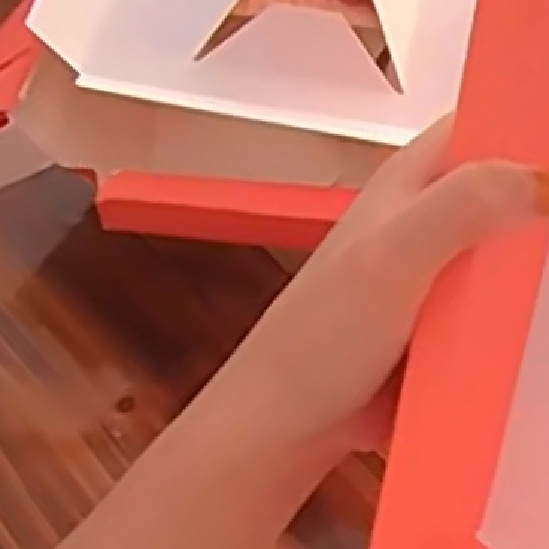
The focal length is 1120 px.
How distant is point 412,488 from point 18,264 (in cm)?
46.3

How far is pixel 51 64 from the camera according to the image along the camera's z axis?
46.2 centimetres

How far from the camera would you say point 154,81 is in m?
0.47

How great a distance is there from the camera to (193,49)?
0.47 metres

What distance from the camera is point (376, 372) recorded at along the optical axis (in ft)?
0.93

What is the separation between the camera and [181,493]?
0.32m

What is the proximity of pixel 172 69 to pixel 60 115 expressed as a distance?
50mm

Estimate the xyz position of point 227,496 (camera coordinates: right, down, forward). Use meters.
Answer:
(-0.013, 0.063, 0.317)

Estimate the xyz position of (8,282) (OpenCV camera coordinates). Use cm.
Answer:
(-16.4, 0.5, 70.0)

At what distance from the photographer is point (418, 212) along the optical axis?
262 mm

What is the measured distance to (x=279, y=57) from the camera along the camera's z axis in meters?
0.47

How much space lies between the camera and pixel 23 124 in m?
0.47

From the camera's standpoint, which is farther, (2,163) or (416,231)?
(2,163)

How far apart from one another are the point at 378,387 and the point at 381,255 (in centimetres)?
3.9

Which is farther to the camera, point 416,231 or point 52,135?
point 52,135

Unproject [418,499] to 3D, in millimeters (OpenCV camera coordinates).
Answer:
(38, 60, 296)

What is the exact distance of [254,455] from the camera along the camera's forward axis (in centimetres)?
30.8

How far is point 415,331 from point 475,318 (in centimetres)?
2.3
